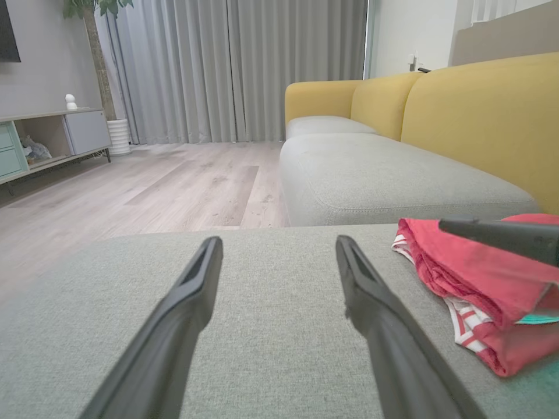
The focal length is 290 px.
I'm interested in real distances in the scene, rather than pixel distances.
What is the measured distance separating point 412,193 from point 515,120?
17.77 inches

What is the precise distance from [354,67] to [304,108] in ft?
3.690

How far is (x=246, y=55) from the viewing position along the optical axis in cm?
339.3

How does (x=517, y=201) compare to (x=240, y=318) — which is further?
(x=517, y=201)

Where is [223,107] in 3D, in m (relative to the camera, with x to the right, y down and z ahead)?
(-0.699, -1.281, 3.601)

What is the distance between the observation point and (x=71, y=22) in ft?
8.787

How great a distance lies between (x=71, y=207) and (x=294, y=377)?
1880mm

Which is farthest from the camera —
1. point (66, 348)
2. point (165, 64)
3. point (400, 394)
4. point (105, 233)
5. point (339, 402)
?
point (165, 64)

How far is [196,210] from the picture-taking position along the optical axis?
1.519 meters

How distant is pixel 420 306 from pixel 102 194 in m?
2.039

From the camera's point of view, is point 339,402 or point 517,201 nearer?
point 339,402

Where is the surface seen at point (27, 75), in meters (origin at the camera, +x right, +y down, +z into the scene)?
(-1.984, -1.062, 2.168)

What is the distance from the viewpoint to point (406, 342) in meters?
0.072

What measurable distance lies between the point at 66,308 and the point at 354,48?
3.816m

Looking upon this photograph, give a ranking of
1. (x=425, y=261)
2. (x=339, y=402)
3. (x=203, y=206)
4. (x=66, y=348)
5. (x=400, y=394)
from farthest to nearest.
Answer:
(x=203, y=206), (x=425, y=261), (x=66, y=348), (x=339, y=402), (x=400, y=394)

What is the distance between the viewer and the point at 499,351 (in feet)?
0.632

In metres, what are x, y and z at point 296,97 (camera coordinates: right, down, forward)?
(0.165, -1.092, 2.811)

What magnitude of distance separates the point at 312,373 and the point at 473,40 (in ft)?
6.201

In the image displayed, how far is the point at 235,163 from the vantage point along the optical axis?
8.471 ft

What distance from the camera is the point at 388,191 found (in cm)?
66.2

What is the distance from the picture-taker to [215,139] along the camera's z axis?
12.271 ft

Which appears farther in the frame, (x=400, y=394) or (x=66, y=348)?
(x=66, y=348)

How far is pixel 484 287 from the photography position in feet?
0.724
